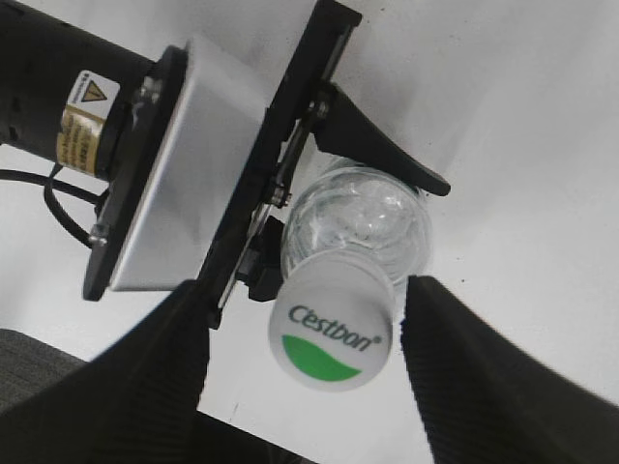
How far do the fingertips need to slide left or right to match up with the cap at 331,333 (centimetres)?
right: 0.6

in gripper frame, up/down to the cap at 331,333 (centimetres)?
down: 0.3

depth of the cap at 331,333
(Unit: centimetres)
11.8

